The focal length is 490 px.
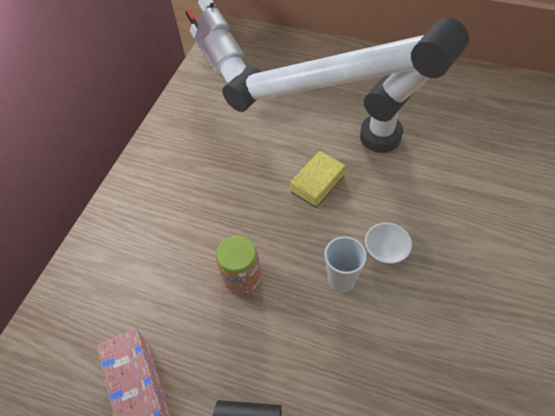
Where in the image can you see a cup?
(345,261)

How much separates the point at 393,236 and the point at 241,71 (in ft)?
1.544

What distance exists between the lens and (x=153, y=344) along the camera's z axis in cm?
84.3

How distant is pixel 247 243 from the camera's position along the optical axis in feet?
2.741

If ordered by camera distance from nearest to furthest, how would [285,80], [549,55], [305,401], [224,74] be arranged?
[305,401], [285,80], [224,74], [549,55]

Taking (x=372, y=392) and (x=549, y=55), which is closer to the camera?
(x=372, y=392)

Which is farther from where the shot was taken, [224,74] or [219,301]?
[224,74]

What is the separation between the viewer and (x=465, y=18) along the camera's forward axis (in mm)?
1120

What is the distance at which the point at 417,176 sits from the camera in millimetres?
1012

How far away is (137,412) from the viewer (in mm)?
709

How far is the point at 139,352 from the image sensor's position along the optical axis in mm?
757

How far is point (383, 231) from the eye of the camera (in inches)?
36.66

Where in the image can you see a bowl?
[388, 243]

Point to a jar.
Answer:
(238,264)

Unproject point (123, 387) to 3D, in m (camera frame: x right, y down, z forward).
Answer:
(-0.231, 0.269, 0.730)

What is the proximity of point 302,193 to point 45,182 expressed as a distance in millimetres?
585

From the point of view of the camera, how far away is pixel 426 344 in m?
0.821

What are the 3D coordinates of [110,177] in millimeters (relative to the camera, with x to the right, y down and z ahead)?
(-360, -65, 1049)

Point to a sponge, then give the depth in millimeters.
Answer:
[318,179], 973 millimeters

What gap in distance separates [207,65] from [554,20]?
80.0 centimetres

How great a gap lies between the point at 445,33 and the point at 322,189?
35.3 centimetres
